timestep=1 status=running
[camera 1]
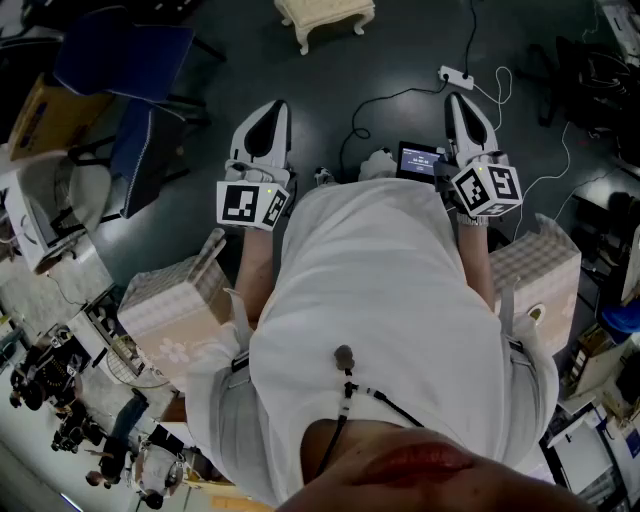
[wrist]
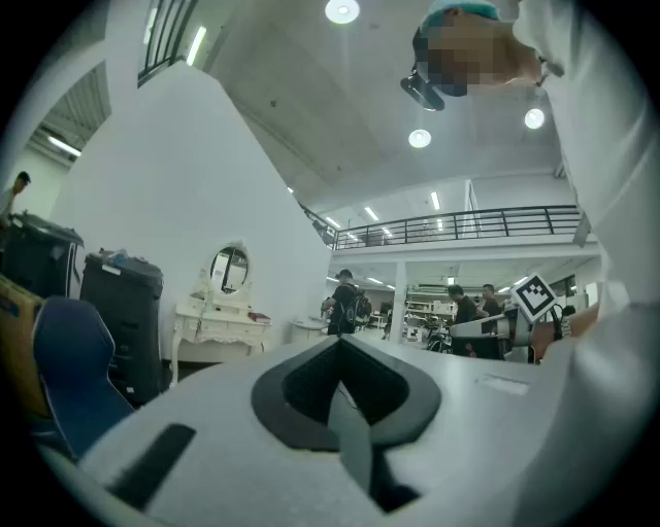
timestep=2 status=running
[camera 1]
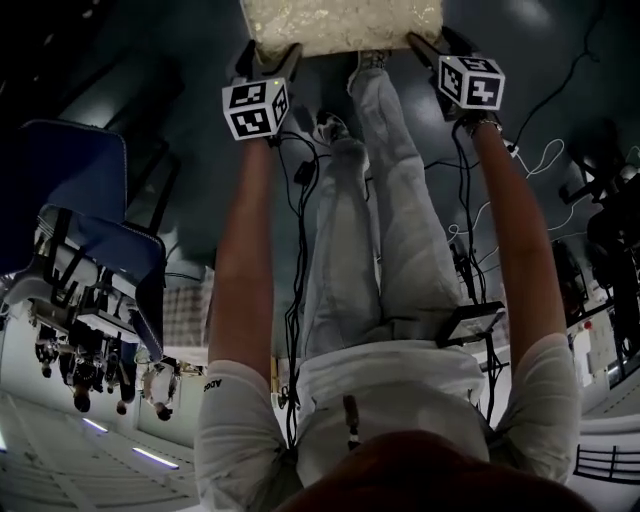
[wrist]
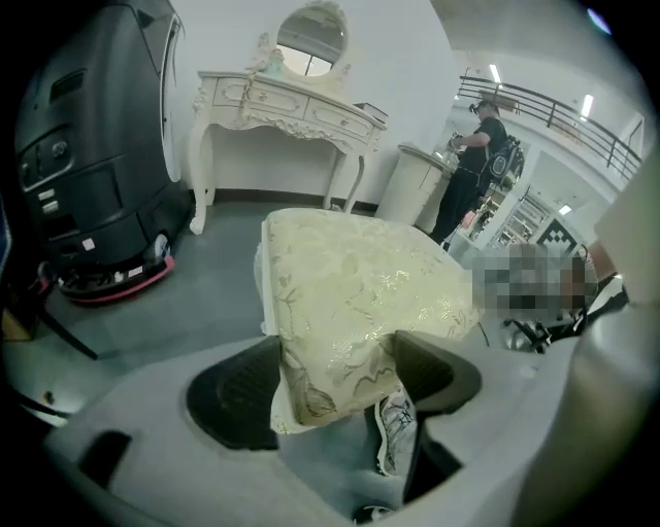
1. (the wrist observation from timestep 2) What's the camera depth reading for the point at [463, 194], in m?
1.06
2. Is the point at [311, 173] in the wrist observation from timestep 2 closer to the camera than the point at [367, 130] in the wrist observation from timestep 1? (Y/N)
Y
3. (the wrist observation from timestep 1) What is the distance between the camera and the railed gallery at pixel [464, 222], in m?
3.36
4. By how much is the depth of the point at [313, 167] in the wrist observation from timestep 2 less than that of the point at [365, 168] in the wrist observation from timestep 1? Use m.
3.68
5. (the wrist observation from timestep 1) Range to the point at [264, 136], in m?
4.13
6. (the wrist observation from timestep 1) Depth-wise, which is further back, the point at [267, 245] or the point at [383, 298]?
point at [383, 298]
